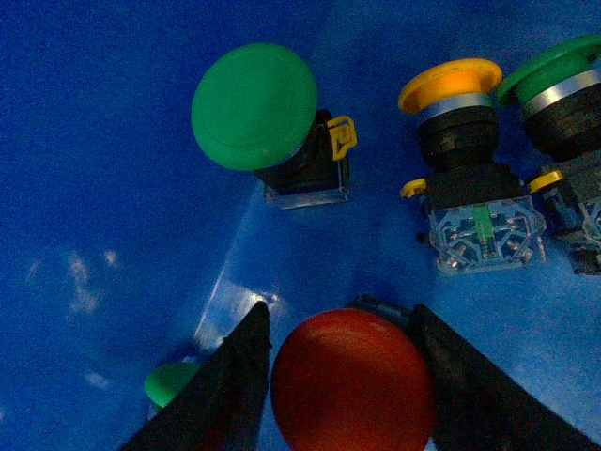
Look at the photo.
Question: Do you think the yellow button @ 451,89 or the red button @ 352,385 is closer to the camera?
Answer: The red button

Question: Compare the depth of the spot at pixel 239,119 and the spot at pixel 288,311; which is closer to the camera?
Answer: The spot at pixel 239,119

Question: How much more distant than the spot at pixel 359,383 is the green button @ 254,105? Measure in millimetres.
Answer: 23 mm

